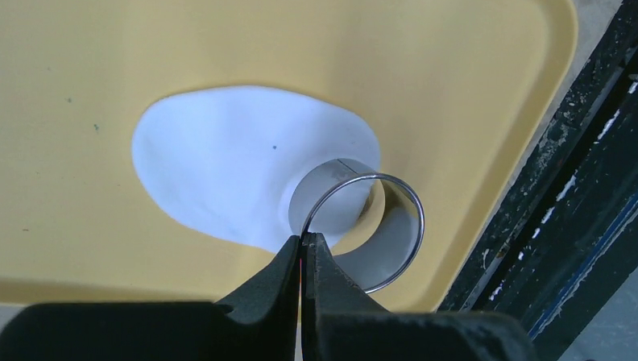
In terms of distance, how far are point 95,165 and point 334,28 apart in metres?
0.130

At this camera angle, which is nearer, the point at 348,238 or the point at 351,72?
the point at 351,72

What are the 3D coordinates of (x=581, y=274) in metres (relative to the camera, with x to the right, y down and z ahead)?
(0.204, 0.073, 0.261)

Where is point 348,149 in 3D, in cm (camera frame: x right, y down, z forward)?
(1.5, -1.6, 18.2)

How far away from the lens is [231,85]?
0.161 metres

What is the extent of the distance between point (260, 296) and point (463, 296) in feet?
0.730

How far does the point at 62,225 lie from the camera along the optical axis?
17.5 centimetres

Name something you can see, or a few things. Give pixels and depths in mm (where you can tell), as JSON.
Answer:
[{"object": "dough", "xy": [237, 163], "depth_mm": 174}, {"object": "metal ring", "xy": [325, 192]}]

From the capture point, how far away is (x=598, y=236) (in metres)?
0.248

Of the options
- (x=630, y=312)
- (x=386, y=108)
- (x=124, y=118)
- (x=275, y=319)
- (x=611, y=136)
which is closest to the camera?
(x=275, y=319)

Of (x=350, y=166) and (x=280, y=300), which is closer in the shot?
(x=280, y=300)

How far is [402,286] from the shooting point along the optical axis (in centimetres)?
23.7

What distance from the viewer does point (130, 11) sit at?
142mm

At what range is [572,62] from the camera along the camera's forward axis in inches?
7.49

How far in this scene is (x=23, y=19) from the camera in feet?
0.450

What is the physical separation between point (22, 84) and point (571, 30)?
0.263m

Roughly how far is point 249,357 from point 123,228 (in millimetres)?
161

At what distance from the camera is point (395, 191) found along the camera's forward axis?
187 millimetres
